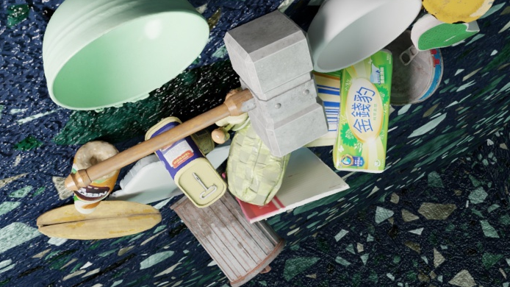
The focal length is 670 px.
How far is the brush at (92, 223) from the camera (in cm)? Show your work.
Opposite edges: (37, 227), (161, 215)
Real size parallel to the image plane ≈ 19.8 cm
Size in pixels = √((161 − 37)² + (227 − 215)²) = 125 px
Distance = focal length × real size ÷ size in pixels = 670 × 19.8 ÷ 125 = 106.1 cm
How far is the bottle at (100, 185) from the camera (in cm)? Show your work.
Opposite edges: (91, 141), (90, 212)
Real size parallel to the image plane ≈ 10.0 cm
Size in pixels = √((91 − 90)² + (212 − 141)²) = 71 px
Distance = focal length × real size ÷ size in pixels = 670 × 10.0 ÷ 71 = 94.4 cm
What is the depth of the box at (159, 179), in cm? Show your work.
Opposite edges: (110, 198), (228, 146)
Real size parallel to the image plane ≈ 22.3 cm
Size in pixels = √((228 − 110)² + (198 − 146)²) = 129 px
Distance = focal length × real size ÷ size in pixels = 670 × 22.3 ÷ 129 = 115.8 cm
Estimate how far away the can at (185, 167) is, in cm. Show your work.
Opposite edges: (156, 123), (214, 202)
Real size parallel to the image plane ≈ 14.1 cm
Size in pixels = √((214 − 156)² + (202 − 123)²) = 98 px
Distance = focal length × real size ÷ size in pixels = 670 × 14.1 ÷ 98 = 96.4 cm
